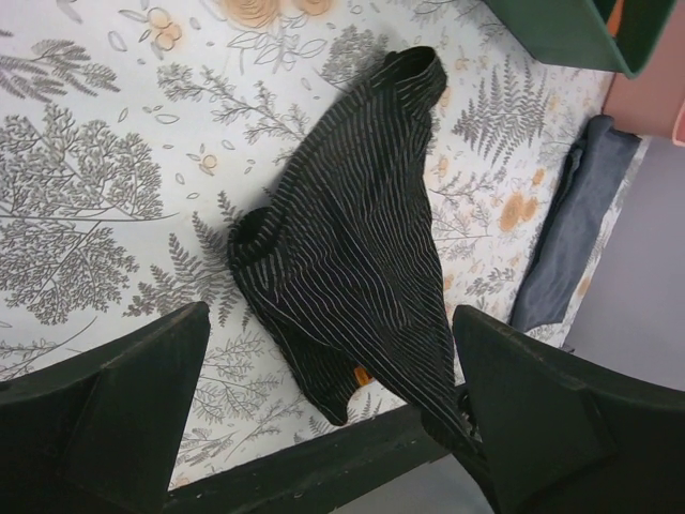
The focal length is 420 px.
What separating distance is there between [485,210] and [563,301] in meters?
0.315

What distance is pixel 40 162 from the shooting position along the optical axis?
0.187 m

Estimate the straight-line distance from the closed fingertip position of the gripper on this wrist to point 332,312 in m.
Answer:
0.151

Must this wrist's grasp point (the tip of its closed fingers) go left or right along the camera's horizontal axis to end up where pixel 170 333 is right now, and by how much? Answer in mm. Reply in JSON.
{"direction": "left", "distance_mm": 44}

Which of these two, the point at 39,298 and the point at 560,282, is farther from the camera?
the point at 560,282

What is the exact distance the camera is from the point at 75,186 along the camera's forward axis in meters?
0.199

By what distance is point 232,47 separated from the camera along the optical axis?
22.0 centimetres

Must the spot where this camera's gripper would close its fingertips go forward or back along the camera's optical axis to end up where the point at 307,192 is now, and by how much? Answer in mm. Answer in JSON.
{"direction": "forward", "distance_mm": 116}

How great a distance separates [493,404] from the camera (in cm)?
11.2

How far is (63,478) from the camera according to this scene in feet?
0.233

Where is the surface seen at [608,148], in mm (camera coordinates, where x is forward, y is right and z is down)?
(525, 347, -142)

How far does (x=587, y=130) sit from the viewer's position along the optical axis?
0.511 m

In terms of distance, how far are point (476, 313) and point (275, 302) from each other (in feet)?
0.546

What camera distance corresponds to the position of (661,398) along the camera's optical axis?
0.216 ft

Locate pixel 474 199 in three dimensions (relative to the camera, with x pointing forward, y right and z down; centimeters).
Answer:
(41.6, 13.9, -6.1)

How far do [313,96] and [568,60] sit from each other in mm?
247

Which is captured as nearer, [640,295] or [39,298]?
[39,298]

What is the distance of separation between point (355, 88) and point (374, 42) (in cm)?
3.4

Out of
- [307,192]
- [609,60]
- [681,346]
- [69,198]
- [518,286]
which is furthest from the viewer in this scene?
[681,346]

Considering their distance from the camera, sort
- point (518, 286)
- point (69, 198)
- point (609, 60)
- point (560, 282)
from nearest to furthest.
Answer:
point (69, 198)
point (609, 60)
point (518, 286)
point (560, 282)

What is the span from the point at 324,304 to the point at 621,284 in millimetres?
692

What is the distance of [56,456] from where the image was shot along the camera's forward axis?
0.069 metres

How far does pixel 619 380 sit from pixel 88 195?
0.222 metres

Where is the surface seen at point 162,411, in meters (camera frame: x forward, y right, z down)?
(0.110, -0.045, 0.040)

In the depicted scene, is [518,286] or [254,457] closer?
[254,457]

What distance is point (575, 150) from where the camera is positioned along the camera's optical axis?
0.498 m

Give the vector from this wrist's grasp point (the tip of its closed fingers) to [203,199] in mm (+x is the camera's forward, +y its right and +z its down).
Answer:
(92, -74, -53)
